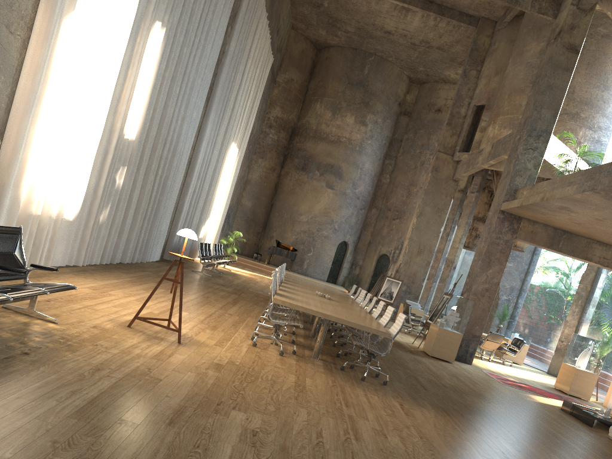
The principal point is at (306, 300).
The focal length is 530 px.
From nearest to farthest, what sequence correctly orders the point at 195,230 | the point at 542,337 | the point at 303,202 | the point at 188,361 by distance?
the point at 188,361 → the point at 195,230 → the point at 303,202 → the point at 542,337

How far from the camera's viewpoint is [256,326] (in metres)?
8.44

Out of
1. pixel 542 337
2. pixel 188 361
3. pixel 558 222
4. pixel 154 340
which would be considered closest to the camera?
pixel 188 361

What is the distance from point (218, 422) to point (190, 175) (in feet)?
38.5

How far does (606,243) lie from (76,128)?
11921mm

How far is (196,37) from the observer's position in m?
11.2

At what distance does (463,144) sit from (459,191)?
190 cm

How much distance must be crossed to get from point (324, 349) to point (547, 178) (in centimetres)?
1121

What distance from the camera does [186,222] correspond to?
15.3 meters

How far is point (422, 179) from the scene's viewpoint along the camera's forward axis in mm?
26226

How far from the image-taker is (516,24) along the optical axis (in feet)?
60.3

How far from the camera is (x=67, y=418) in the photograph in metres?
3.28

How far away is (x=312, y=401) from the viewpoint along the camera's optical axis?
17.7 feet

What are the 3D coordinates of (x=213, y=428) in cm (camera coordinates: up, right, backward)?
(-94, -68, -386)

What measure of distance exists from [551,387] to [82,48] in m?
13.0

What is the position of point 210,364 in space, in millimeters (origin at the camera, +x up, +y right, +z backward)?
(-677, -1019, -5578)

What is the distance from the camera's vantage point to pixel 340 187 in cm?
2603

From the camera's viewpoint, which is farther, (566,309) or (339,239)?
(566,309)

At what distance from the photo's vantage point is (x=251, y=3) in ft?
49.1

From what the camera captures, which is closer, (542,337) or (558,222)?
(558,222)

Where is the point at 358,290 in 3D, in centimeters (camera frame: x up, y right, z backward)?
(24, 129, -1276)

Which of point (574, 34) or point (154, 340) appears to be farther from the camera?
point (574, 34)

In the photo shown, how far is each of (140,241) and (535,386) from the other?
10.0 metres
